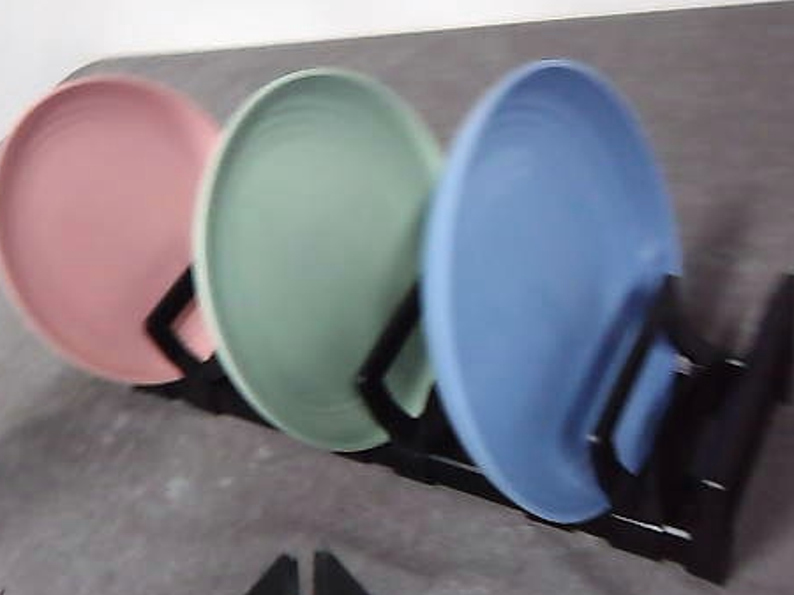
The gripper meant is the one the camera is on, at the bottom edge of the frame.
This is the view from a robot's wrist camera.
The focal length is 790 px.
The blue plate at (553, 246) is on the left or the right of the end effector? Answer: right
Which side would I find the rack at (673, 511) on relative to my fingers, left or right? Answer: right
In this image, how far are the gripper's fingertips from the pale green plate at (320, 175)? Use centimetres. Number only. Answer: 34.0
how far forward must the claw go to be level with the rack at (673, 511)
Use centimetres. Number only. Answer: 21.6
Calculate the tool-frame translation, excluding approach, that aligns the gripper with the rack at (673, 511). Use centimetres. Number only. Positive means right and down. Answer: [17.0, 11.2]
